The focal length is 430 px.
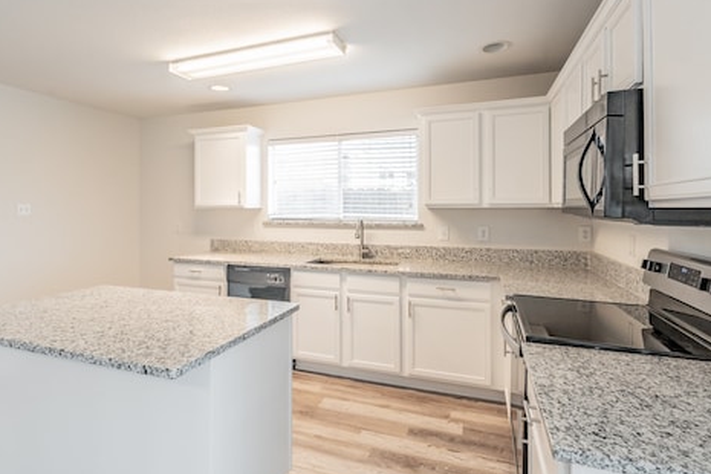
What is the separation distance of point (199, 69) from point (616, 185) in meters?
2.58

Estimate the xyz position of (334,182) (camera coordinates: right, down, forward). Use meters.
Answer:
(-0.21, -0.51, 3.96)

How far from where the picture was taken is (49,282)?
12.1ft

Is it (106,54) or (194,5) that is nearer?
(194,5)

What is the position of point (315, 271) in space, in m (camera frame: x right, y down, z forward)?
(-0.32, 0.26, 3.36)

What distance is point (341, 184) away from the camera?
12.9 ft

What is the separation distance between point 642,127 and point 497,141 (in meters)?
1.75

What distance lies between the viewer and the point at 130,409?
1.46m

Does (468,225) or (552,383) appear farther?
(468,225)

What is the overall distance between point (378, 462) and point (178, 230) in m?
3.23

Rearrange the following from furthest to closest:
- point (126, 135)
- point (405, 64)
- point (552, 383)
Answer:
1. point (126, 135)
2. point (405, 64)
3. point (552, 383)

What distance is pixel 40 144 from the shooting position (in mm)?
3528

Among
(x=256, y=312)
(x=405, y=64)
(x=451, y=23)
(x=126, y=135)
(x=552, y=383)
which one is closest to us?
(x=552, y=383)

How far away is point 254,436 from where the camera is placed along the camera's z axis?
5.49 ft

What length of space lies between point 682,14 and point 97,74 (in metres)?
3.46

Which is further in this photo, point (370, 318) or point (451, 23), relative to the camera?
point (370, 318)

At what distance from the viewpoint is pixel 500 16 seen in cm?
234

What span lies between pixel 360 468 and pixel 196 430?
1.18 m

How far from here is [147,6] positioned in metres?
2.05

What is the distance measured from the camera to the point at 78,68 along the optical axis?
288 centimetres

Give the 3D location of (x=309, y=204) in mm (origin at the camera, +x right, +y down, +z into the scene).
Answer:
(-452, -322, 4056)

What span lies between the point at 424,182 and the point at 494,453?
183 centimetres

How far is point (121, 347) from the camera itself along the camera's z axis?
1.34m
